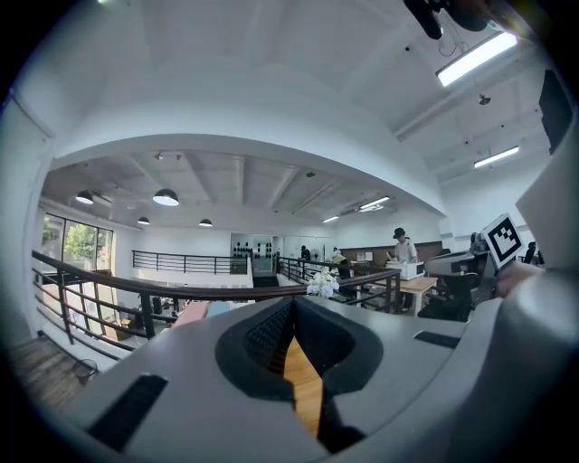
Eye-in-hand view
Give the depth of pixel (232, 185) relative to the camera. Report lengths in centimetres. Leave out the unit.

462.7

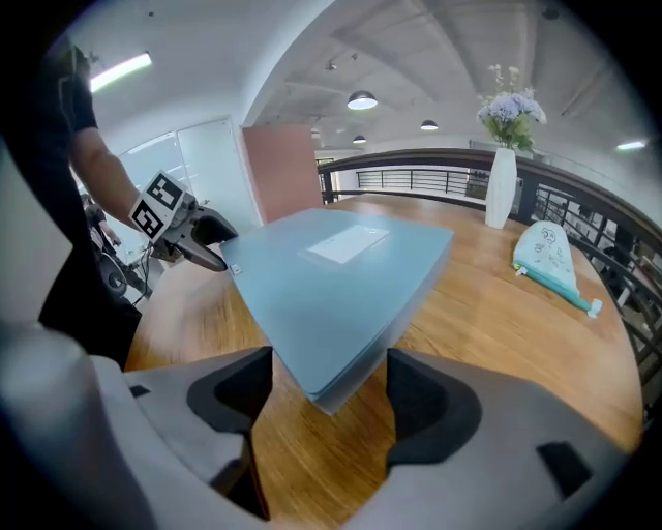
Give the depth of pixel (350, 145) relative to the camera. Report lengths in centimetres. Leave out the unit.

548.4

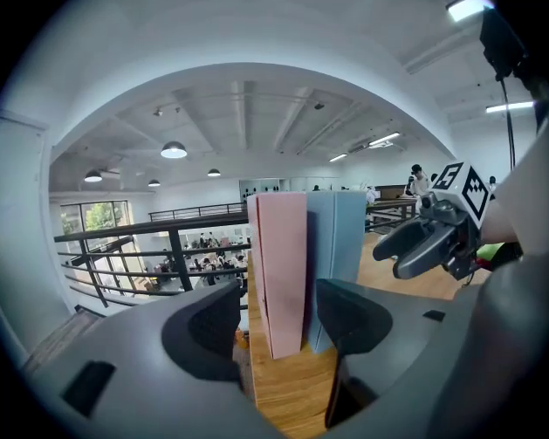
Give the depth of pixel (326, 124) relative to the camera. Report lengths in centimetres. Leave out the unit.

365.5

